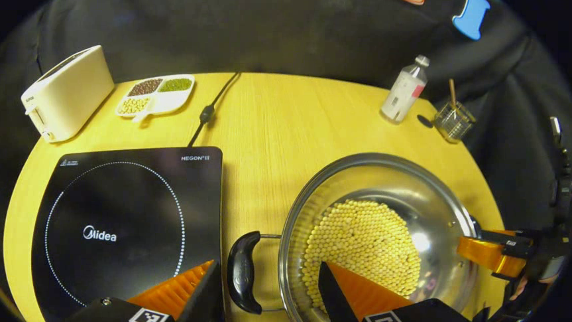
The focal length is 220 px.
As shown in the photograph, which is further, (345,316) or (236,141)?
(236,141)

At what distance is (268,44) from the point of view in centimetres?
42.1

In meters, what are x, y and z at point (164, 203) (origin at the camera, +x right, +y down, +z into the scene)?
(-0.122, 0.047, 0.184)

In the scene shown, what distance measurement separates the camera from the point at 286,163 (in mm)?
310

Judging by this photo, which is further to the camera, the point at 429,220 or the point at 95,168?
the point at 429,220

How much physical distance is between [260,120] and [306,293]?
12.04 inches

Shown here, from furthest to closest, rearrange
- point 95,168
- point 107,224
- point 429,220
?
point 429,220 > point 95,168 > point 107,224

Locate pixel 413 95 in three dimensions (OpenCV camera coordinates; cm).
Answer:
(25.6, -15.5, 35.3)

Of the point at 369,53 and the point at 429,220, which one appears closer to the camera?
the point at 429,220

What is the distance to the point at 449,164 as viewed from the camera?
0.382 m

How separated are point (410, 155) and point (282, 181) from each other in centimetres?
27.3

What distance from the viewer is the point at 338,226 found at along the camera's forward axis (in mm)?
228

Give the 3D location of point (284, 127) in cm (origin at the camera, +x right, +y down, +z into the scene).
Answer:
(-0.3, -6.6, 36.1)

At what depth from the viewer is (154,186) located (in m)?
0.193

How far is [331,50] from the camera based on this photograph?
1.450 feet

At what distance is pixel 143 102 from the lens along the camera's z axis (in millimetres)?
344

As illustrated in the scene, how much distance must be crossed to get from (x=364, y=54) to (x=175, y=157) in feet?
1.621

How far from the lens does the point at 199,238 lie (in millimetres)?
170

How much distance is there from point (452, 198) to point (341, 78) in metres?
0.433

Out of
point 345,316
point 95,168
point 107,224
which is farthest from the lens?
point 95,168

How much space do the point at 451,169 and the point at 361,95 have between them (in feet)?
0.969

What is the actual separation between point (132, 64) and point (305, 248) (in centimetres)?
60.0

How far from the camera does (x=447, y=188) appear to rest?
22.1 centimetres
